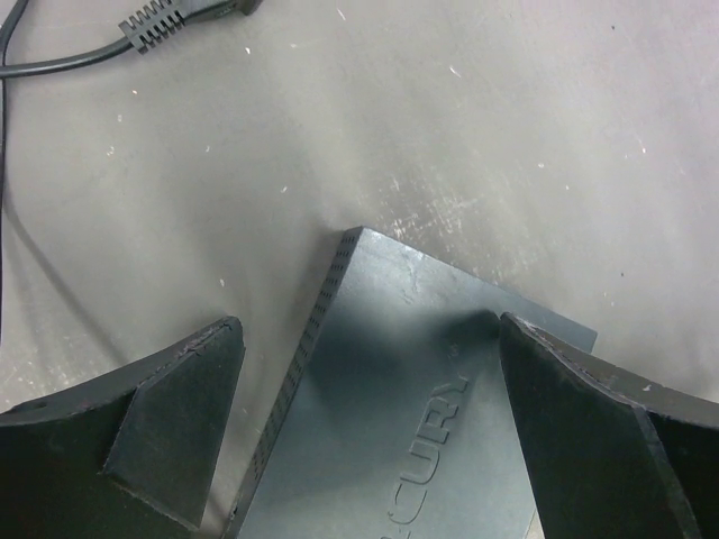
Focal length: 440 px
Q: Give an estimate of the distance between the surface at 601,246 and the surface at 613,85. Roughly is fine.
A: 70 millimetres.
Q: Say the depth of the surface at 48,90. Roughly is fine.
A: 135 millimetres.
Q: camera to the surface at 355,467 distance pls
Roughly is fine.
A: 138 millimetres.
Q: In terms of depth, which comes first from the camera: the surface at 542,385 or the surface at 613,85?
A: The surface at 542,385.
Q: Give me the depth of the surface at 192,70. Roughly is fine.
A: 145 millimetres.
